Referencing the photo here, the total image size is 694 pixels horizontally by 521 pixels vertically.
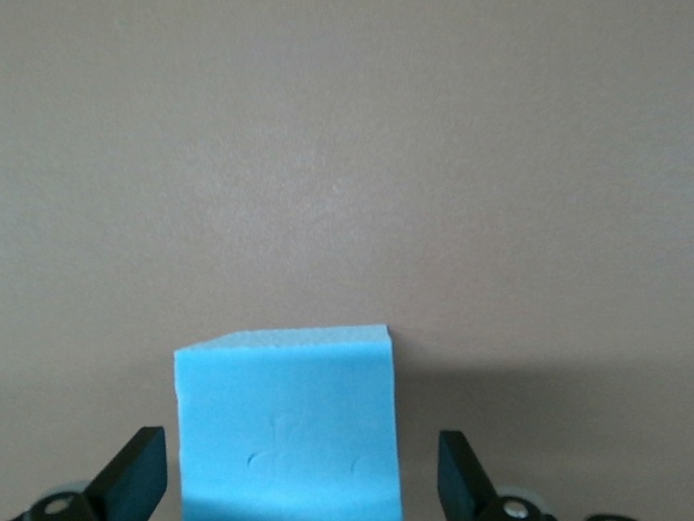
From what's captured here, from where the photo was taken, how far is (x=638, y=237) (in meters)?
0.18

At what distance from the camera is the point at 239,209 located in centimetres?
18.7

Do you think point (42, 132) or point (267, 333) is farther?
point (42, 132)

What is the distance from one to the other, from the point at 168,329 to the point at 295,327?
5.2 centimetres

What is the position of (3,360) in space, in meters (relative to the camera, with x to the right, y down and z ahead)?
(-0.144, 0.042, 0.188)

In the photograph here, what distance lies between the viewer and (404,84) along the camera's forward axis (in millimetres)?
188

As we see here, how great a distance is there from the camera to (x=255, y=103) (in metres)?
0.19

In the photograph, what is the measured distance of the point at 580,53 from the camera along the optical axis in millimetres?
185

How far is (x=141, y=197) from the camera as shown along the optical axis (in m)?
0.19

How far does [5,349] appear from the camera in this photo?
18.8 centimetres

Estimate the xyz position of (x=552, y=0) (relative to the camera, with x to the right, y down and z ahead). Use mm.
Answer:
(82, -103, 187)

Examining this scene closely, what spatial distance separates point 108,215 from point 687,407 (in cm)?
23.7

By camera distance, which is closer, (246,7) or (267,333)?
(267,333)

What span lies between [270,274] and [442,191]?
0.07 m

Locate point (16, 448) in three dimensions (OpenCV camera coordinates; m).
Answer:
(-0.136, 0.077, 0.185)

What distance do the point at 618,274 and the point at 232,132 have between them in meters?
0.16

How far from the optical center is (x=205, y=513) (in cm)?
11.5

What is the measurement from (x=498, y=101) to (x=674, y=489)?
0.16 metres

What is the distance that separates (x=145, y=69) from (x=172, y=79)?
1.3cm

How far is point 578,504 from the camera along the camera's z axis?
0.561 ft
